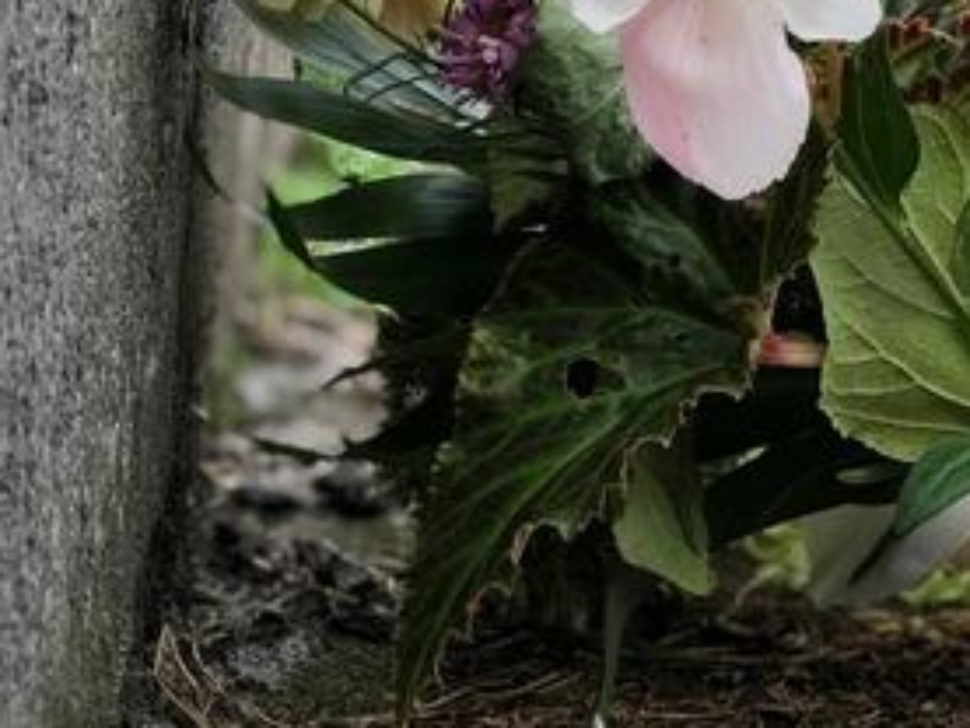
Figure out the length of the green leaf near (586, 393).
12.7 centimeters

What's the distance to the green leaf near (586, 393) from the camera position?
92.0 centimeters

